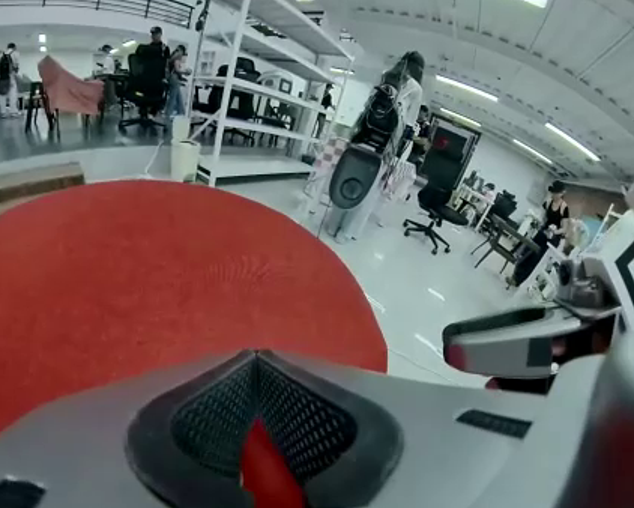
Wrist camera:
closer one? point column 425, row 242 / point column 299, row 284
point column 299, row 284
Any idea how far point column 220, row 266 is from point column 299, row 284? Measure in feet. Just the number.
0.3
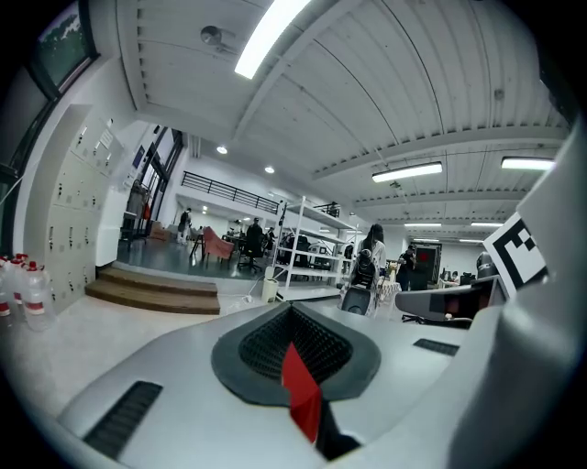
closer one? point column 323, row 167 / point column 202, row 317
point column 202, row 317
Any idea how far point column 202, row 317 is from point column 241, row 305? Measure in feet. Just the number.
2.2
